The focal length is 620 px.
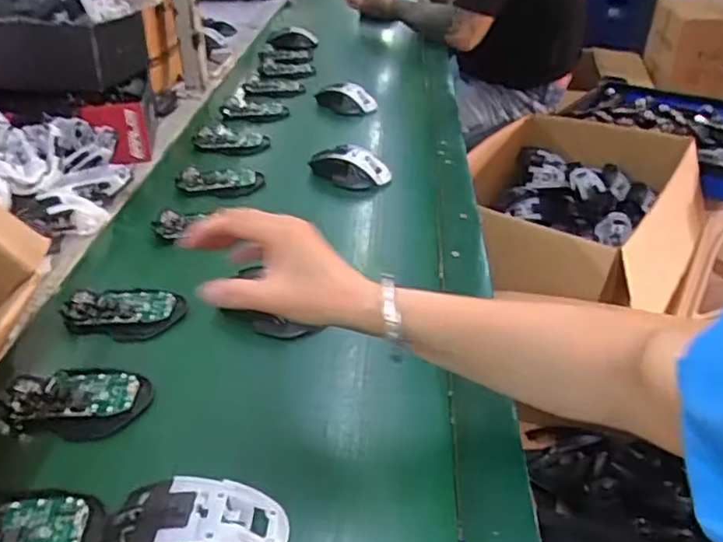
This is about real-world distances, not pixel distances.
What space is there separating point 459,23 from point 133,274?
1047mm

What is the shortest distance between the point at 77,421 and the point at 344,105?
722 mm

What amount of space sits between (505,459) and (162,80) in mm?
938

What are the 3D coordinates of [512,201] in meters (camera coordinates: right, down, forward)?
(0.345, -0.160, 1.420)

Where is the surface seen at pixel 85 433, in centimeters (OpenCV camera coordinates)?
(-21.5, 12.7, 48.2)

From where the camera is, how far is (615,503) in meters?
0.781

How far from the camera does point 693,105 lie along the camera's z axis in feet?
5.456

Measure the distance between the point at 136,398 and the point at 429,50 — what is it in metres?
1.212

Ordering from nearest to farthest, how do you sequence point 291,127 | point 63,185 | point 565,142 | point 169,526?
point 169,526, point 63,185, point 291,127, point 565,142

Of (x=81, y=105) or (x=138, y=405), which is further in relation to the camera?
(x=81, y=105)

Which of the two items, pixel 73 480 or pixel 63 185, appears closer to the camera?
pixel 73 480

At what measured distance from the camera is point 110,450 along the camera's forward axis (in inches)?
18.73

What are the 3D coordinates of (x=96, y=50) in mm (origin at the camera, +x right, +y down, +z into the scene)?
(-358, -298, 814)

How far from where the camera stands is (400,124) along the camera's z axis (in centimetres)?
129.6

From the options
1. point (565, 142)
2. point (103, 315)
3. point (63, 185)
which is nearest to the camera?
point (103, 315)

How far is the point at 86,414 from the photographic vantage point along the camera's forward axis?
0.491 meters

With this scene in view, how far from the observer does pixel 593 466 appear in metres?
0.810

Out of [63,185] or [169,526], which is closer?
[169,526]

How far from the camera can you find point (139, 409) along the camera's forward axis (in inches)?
19.77

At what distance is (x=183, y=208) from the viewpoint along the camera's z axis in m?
0.774

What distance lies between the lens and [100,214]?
29.10 inches

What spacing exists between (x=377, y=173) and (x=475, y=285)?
0.768ft

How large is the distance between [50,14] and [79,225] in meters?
0.354
